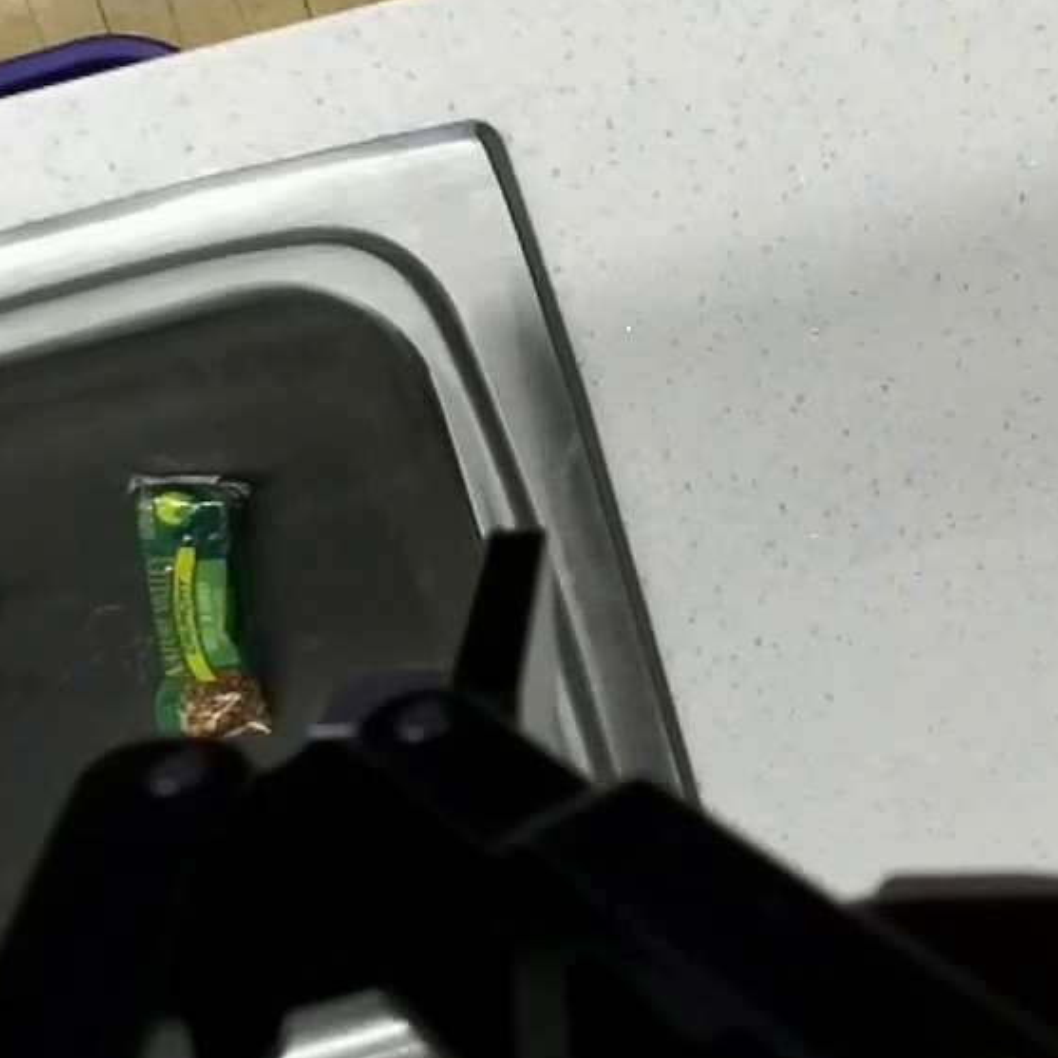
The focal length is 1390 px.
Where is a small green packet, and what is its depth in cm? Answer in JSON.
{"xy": [190, 506], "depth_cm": 59.3}
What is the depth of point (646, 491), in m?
0.502
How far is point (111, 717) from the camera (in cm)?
64.1
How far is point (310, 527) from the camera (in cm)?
62.4
